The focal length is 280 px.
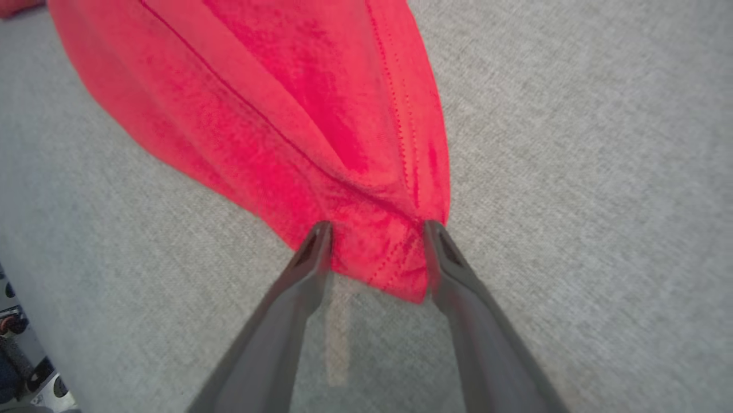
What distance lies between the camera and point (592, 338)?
83 mm

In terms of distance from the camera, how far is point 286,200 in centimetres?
10.7

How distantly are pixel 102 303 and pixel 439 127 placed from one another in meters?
0.16

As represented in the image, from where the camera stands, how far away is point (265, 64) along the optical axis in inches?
4.66

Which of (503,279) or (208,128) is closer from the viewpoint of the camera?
(503,279)

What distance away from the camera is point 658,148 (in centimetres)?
9.4

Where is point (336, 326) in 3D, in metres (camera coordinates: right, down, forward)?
(-0.010, 0.041, 0.094)

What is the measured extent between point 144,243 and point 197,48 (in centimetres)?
8.7

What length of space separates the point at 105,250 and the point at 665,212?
0.702ft

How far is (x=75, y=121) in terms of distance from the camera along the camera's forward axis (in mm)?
134

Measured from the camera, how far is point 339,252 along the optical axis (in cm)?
10.1

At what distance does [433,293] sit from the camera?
83 millimetres

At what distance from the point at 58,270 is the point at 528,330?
0.20 metres

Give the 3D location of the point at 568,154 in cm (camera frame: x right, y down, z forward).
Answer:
(7.1, -1.8, 9.7)

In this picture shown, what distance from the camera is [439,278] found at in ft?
0.26

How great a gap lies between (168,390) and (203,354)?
21 mm

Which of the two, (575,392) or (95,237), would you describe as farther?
(95,237)

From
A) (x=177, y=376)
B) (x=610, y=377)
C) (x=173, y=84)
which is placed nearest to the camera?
(x=610, y=377)

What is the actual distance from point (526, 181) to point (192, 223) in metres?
0.12

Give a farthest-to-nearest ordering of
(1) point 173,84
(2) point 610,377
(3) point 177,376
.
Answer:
(1) point 173,84 > (3) point 177,376 > (2) point 610,377

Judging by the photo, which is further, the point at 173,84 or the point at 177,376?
the point at 173,84

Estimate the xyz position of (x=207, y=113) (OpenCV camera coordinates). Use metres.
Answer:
(-0.067, -0.039, 0.118)

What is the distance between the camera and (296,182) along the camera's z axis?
0.354 feet
